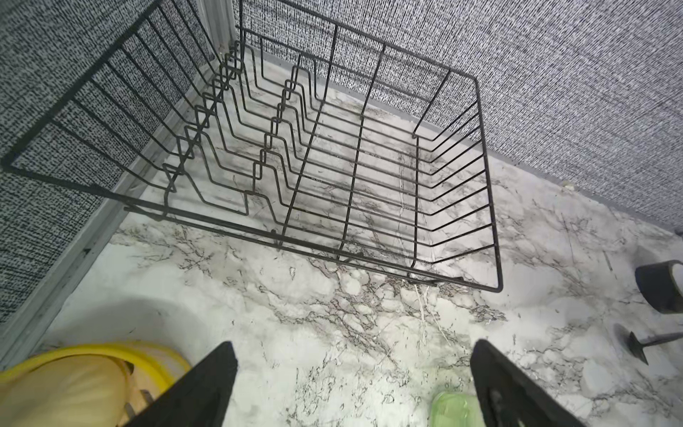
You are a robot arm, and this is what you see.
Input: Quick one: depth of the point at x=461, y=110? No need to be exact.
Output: Close to 0.52 m.
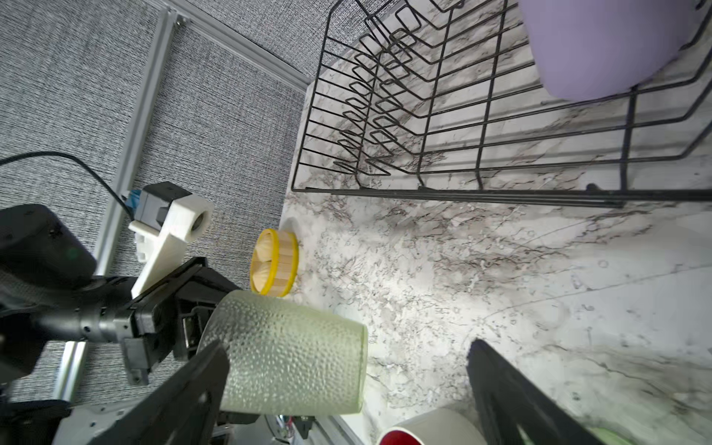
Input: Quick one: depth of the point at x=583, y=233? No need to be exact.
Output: Close to 0.21 m.
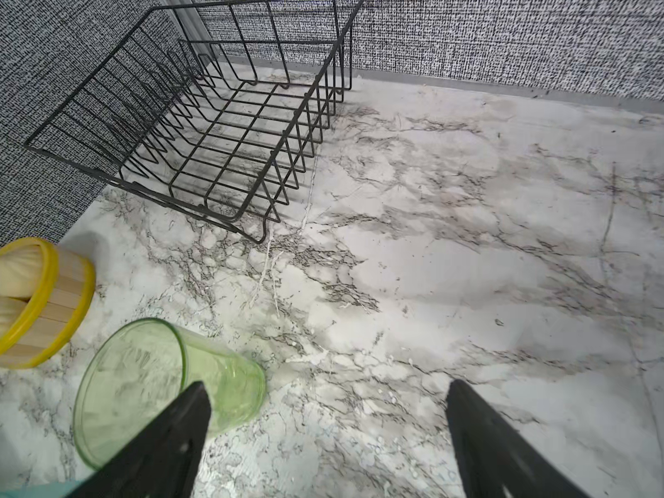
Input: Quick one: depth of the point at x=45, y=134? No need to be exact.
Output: Close to 0.47 m.
